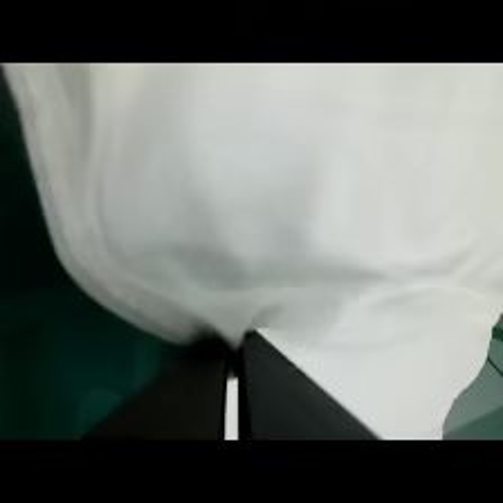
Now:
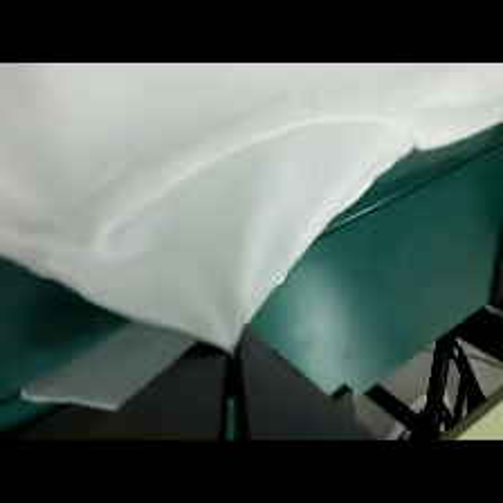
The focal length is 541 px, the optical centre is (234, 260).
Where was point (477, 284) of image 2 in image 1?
out of view
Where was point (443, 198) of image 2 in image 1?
out of view
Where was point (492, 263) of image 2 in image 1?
out of view
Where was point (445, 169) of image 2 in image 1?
out of view
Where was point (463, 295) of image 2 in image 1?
out of view
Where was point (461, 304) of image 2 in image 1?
out of view
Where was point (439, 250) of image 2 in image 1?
out of view
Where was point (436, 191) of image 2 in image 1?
out of view
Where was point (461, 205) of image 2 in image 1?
out of view
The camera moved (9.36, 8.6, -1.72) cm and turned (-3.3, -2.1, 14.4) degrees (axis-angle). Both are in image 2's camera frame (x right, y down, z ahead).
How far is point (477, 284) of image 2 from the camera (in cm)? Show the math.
Match in image 1: out of view, so can't triangulate
Estimated depth ≈ 54.4 cm
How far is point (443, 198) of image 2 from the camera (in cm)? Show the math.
Match in image 1: out of view, so can't triangulate
Estimated depth ≈ 46.1 cm
